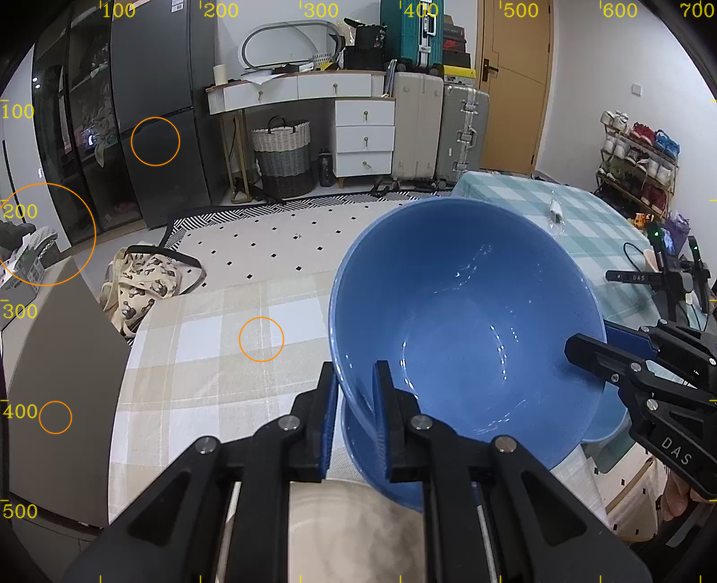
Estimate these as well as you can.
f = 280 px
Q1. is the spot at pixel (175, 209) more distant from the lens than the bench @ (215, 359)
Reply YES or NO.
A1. YES.

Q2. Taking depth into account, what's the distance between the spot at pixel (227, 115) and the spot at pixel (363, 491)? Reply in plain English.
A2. That's roughly 193.7cm.

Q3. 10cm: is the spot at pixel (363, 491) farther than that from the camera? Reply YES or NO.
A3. YES.

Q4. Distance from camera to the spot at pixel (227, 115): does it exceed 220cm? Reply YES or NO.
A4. NO.

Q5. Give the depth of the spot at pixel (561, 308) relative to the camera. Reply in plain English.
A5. Close to 15.1cm.

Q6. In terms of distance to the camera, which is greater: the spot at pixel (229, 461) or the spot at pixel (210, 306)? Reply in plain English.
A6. The spot at pixel (210, 306) is the more distant one.

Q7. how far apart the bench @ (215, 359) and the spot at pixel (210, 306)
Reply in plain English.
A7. I get 10.9cm.

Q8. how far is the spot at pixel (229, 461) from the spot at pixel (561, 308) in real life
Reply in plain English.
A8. About 20.3cm apart.

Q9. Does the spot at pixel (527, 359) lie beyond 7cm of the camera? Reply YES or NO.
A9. YES.

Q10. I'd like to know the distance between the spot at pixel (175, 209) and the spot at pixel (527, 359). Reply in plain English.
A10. It's about 178.2cm.

